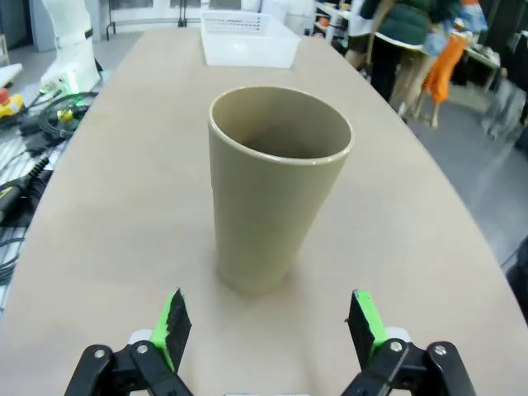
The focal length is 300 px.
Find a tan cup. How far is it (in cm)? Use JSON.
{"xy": [276, 190], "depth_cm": 15.5}
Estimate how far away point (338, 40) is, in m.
2.573
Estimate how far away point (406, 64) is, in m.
1.897
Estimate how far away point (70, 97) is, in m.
0.649
